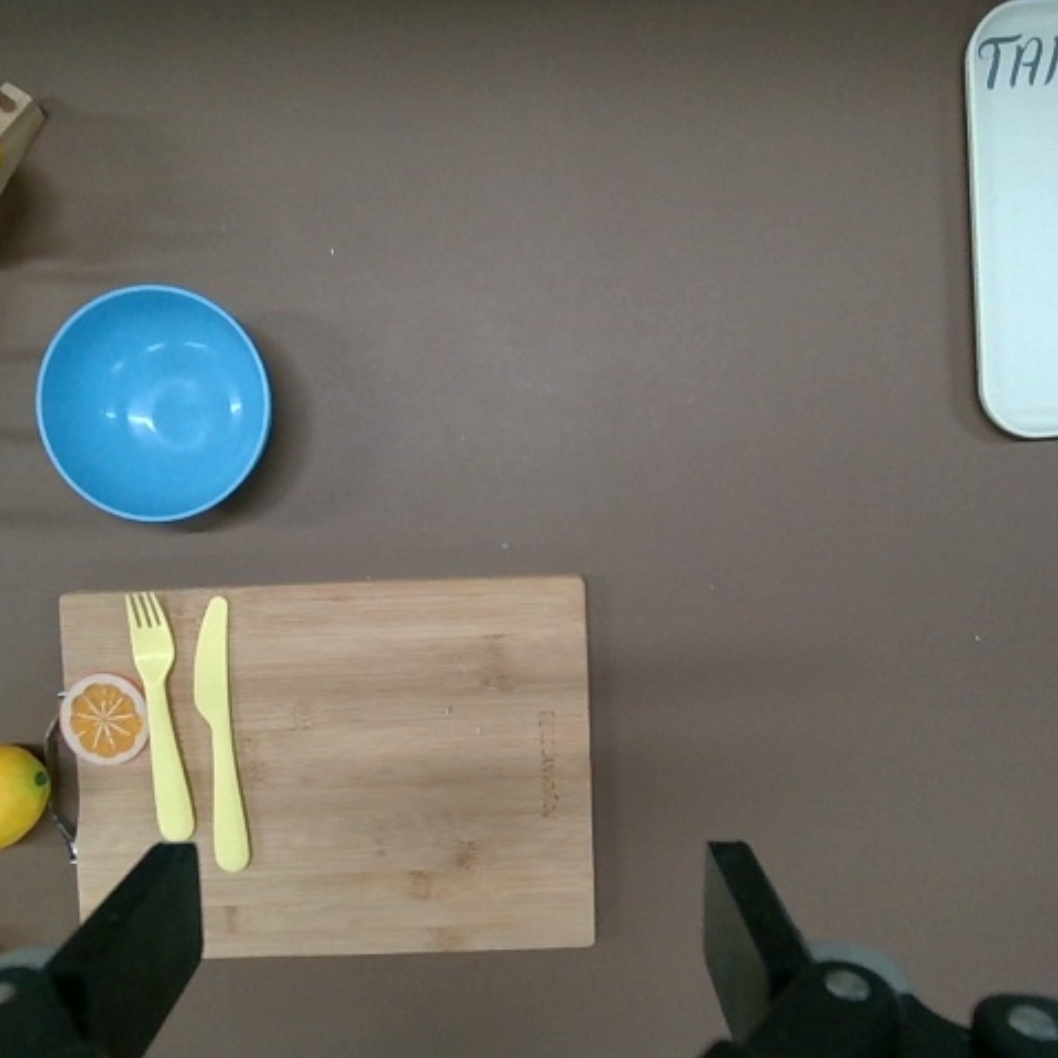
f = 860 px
camera depth of the wooden cutting board (m) ... 0.541
the wooden cutting board width (m) ... 0.251
